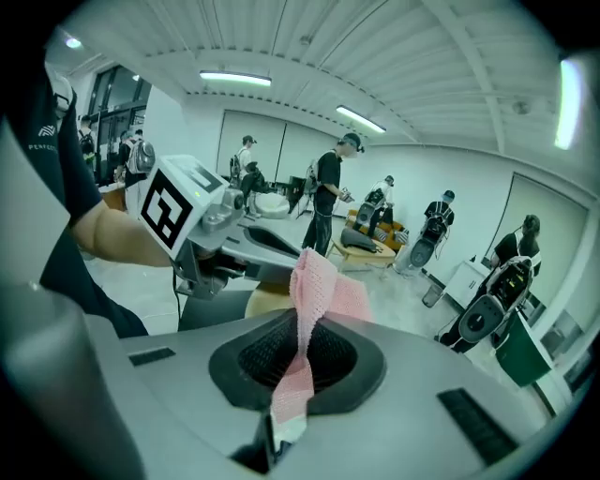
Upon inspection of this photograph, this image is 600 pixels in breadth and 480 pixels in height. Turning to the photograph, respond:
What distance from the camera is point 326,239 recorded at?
175.7 cm

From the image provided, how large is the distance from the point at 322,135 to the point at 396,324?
15.800ft

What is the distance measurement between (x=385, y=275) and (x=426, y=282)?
1.00m

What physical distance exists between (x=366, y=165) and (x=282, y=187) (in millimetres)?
2854

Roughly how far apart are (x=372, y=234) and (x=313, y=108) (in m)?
3.50

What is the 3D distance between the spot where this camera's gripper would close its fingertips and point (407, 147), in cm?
454.0

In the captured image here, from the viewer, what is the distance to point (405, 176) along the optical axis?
293.3cm

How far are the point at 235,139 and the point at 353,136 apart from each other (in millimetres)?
3433

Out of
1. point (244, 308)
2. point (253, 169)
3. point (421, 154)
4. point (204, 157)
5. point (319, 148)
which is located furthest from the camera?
point (319, 148)

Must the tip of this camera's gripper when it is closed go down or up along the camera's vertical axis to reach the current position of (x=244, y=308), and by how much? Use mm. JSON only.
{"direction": "down", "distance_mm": 133}

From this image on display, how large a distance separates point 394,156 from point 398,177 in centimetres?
69.3

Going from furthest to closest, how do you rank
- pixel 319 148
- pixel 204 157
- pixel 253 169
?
pixel 319 148, pixel 204 157, pixel 253 169

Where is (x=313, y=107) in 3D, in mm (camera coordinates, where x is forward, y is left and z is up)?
(2801, -320, 3299)

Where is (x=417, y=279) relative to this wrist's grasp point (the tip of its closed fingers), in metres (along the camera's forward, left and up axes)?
(2.054, -2.198, -0.726)

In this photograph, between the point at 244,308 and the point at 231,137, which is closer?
the point at 244,308

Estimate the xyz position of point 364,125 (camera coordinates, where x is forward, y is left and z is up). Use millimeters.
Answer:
(3022, -1704, 3049)

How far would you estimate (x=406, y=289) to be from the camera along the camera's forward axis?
1852mm

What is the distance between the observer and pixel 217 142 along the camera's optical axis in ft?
10.14

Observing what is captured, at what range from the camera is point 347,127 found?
3.54 m

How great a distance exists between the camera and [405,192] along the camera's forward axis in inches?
116.87

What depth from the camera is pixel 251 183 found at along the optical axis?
1948mm

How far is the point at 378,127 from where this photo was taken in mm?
2225

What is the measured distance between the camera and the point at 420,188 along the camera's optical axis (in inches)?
102.22

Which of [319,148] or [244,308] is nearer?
[244,308]

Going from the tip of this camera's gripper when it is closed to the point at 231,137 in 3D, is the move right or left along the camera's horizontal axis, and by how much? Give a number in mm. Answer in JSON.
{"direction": "left", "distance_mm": 1916}

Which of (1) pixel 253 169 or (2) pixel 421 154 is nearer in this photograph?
(1) pixel 253 169

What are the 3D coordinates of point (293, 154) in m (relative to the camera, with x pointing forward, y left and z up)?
(3.852, 0.206, 2.508)
